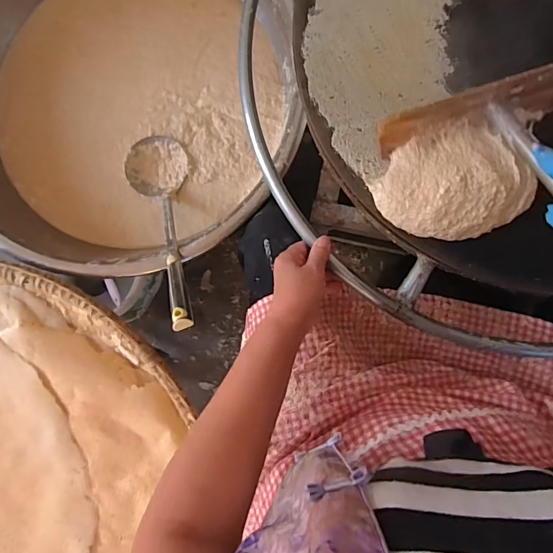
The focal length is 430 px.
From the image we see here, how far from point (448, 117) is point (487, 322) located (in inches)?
11.61

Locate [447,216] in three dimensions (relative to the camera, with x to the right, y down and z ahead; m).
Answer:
(0.174, -0.063, 0.420)

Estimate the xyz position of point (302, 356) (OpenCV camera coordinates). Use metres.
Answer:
(0.032, 0.092, 0.520)

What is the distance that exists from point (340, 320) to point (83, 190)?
503mm

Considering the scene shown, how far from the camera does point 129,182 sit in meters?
0.74

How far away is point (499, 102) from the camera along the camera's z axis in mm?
405

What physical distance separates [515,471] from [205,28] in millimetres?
761

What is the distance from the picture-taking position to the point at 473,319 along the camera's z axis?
0.57m

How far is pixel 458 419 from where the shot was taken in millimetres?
405

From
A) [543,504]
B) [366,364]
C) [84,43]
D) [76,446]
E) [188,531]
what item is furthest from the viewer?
[84,43]

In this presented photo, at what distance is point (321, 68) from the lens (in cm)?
46.0

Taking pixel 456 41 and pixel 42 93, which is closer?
pixel 456 41

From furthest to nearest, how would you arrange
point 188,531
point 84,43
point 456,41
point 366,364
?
point 84,43 → point 366,364 → point 456,41 → point 188,531

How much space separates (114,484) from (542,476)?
0.57 m

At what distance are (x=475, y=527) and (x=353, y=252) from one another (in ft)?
2.58

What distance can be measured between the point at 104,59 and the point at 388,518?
794 mm

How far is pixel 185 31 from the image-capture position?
28.46 inches

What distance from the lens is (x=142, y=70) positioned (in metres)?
0.73

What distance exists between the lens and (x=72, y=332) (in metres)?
0.65

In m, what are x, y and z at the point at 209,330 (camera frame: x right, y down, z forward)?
(-0.160, 0.124, 1.052)

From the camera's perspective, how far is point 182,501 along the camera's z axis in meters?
0.36

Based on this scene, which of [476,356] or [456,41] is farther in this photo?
[476,356]
